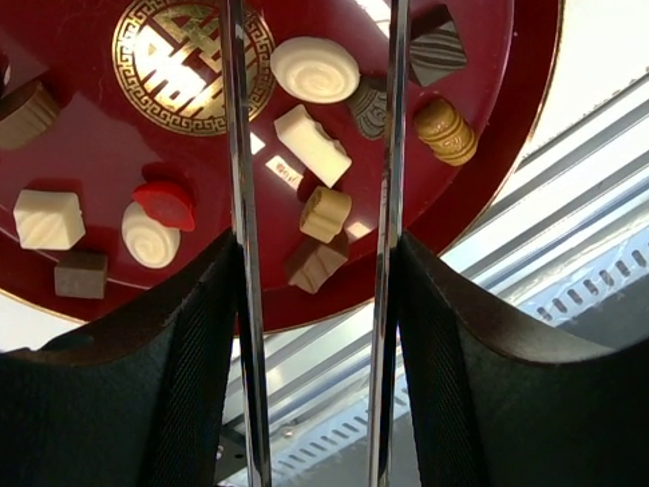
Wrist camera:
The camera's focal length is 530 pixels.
### Which way, right or left, is the wrong direction to pan the camera to centre the gold ornamental emblem?
Right

### After giving the photo a quarter turn to the left, is the gripper above or below the gold ornamental emblem?
Above

